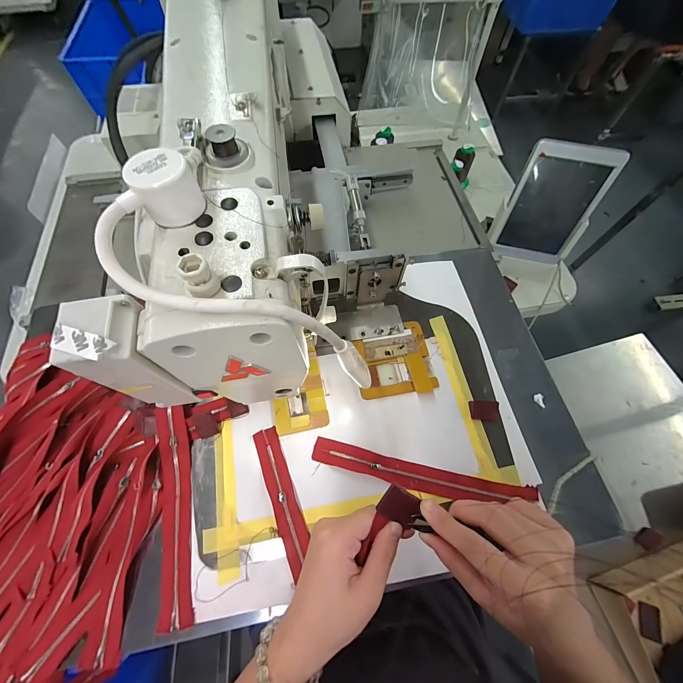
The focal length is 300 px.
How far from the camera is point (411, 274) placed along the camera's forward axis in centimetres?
52.3

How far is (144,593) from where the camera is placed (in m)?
0.334

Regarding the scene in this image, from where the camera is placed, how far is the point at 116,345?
0.190 meters

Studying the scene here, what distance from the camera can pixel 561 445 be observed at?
0.405m

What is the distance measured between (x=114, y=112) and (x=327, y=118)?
1.249ft

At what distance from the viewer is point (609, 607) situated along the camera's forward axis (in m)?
0.525

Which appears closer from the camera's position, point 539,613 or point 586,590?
point 539,613

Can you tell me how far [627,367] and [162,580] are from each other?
3.366 feet

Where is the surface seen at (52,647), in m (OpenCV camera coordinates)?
(-0.298, 0.316, 0.308)

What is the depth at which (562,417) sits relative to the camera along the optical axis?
0.420m

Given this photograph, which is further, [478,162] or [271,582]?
[478,162]

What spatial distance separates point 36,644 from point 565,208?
96.0cm

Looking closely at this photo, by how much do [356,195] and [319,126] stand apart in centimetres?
27.1

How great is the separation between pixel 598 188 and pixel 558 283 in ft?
0.613

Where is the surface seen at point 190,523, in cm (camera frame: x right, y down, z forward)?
(-18.1, 21.8, 35.8)

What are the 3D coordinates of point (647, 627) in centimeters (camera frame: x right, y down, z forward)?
(55.7, 52.0, 54.2)

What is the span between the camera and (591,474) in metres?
0.396

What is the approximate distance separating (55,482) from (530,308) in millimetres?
849

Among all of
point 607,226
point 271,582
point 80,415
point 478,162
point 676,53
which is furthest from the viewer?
point 676,53

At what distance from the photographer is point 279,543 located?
35.1 centimetres

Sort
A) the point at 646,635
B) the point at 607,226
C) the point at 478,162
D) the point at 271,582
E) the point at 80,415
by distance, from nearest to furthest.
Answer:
1. the point at 271,582
2. the point at 80,415
3. the point at 646,635
4. the point at 478,162
5. the point at 607,226

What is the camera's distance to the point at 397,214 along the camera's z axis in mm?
579

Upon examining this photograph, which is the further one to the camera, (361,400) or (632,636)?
(632,636)
